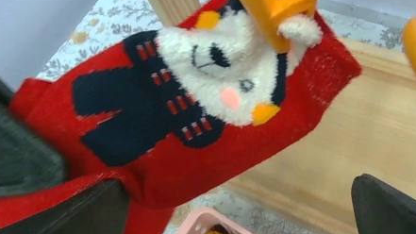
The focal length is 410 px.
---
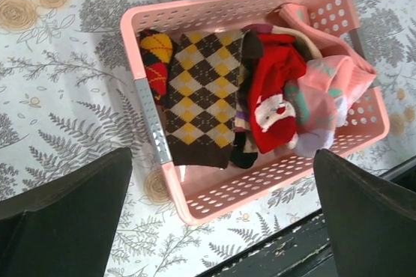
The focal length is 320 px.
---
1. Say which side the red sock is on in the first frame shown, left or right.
left
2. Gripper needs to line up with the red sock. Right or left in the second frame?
right
